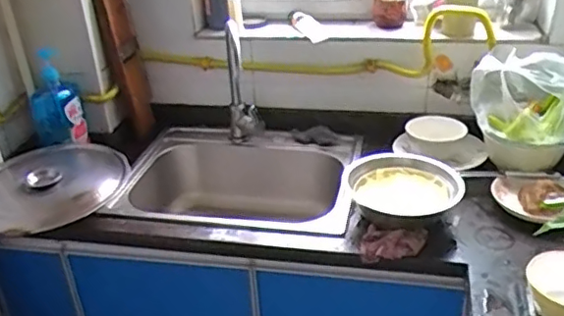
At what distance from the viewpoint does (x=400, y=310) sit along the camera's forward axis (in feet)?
4.062

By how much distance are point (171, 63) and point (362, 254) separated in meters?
0.658

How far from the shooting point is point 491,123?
1291mm

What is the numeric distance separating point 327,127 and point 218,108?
1.026ft

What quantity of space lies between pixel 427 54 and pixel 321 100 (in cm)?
28.3

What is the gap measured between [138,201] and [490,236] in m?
0.809

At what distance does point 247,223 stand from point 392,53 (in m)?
0.586

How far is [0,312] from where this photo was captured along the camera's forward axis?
4.193 ft

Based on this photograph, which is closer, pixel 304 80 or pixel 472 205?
pixel 472 205

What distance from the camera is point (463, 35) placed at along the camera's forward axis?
1410mm

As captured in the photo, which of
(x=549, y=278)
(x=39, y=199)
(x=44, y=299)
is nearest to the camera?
(x=549, y=278)

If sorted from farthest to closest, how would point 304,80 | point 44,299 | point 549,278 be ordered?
point 304,80 > point 44,299 > point 549,278

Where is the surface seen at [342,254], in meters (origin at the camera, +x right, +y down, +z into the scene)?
(0.116, 0.186, 1.123)

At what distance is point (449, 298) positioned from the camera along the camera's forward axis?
1.198 metres

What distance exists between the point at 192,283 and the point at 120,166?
308 mm

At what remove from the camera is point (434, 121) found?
142.5 cm

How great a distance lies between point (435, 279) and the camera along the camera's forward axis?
3.635 ft

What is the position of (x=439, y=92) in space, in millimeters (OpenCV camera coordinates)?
(397, -164, 1476)

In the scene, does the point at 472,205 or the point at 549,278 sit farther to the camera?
the point at 472,205

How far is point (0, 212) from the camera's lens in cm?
118.7

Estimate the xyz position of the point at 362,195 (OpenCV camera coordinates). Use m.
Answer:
(0.169, 0.080, 1.237)

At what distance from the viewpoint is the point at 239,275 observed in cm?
122.5

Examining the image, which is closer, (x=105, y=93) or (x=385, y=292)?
(x=385, y=292)
